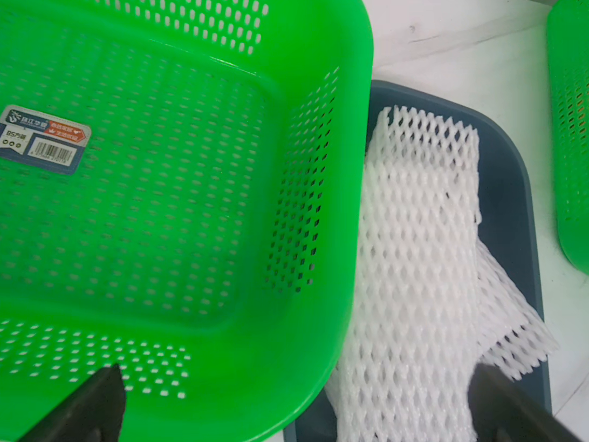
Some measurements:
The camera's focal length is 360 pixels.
**Question:** Given point [76, 179] and point [7, 369], return the one closer to the camera.
**Answer:** Point [7, 369]

**Question:** Along the viewing direction, how far away is point [587, 415]?
**Answer:** 307 mm

**Question:** From the camera, how far is point [254, 6]?
**Answer:** 245 mm

**Question:** What depth does the camera see point [157, 133] at?
**Answer:** 260 mm

**Question:** Quick one: depth of point [200, 41]?
**Answer:** 272 mm

**Question:** Give me the depth of point [16, 25].
**Answer:** 249 mm

**Question:** Point [7, 369] is how far from point [76, 179]?
**Answer:** 123 mm

